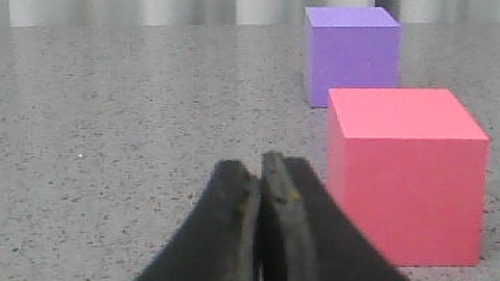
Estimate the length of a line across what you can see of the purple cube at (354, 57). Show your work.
True size ≈ 6.3 cm
Endpoints: (306, 57), (398, 57)
Size in the image = 398 − 306 = 92 px
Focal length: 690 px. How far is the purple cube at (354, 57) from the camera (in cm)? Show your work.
Distance from the camera = focal length × true size ÷ size in the image = 690 × 6.3 ÷ 92 = 47.2 cm
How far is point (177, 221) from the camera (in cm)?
33.7
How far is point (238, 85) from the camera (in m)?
0.536
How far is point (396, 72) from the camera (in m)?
0.482
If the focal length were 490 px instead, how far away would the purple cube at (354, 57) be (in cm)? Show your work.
Distance from the camera = focal length × true size ÷ size in the image = 490 × 6.3 ÷ 92 = 33.6 cm
